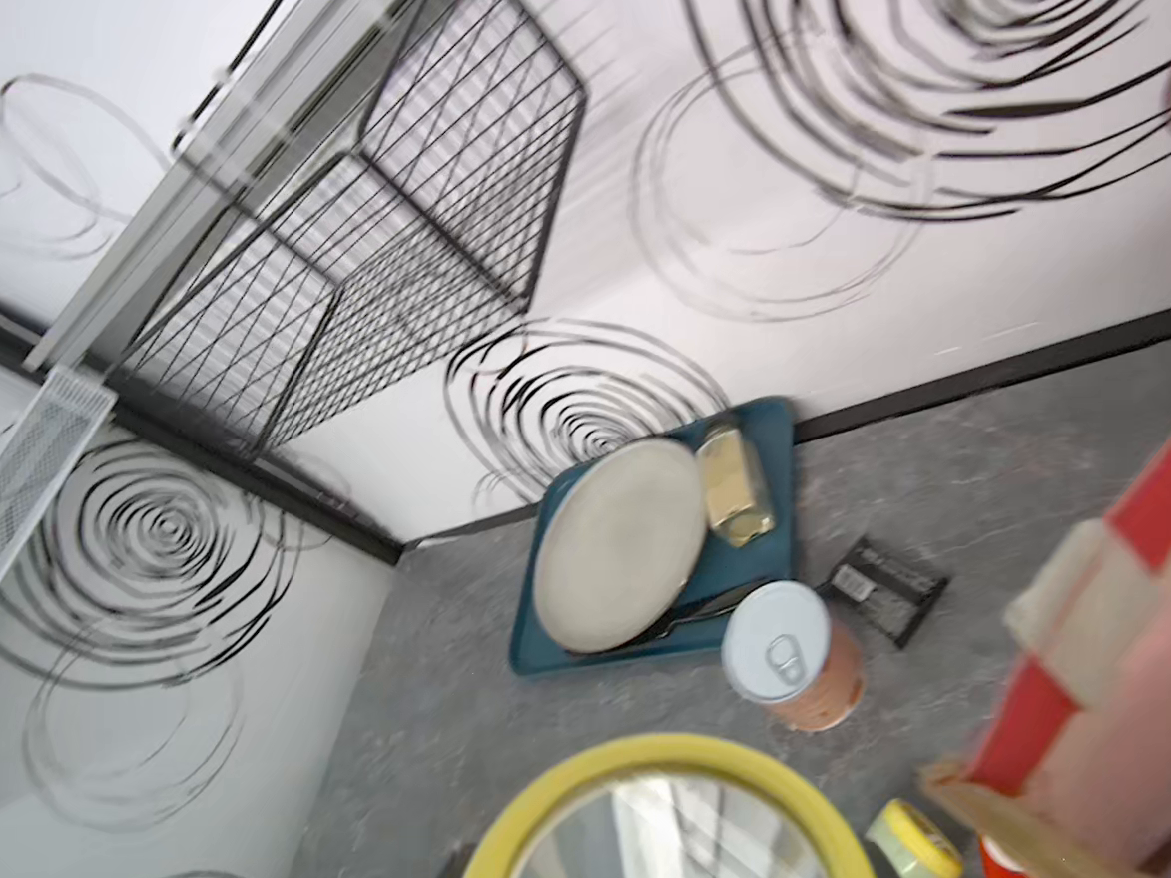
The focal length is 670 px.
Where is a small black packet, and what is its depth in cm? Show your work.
Location: (889, 587)
Edge pixels: (844, 557), (925, 613)
Span in pixels = √((925 - 844)² + (613 - 557)²) = 98 px
Real span ≈ 6.6 cm
Depth = focal length · real span / span in pixels = 670 · 6.6 / 98 = 45.1 cm
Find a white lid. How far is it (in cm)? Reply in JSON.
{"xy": [777, 641], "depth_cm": 42.8}
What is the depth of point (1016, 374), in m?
0.493
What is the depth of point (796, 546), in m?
0.528
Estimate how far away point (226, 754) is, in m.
0.766
